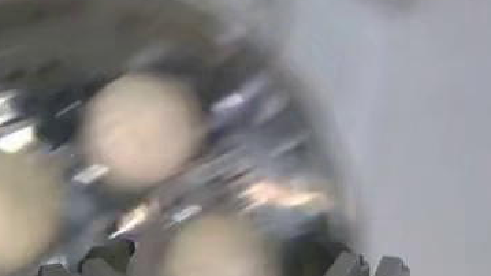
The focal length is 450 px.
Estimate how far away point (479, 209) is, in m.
0.620
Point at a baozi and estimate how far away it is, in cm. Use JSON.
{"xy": [140, 129], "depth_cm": 28.1}
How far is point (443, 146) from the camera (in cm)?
66.5
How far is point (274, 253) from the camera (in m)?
0.303
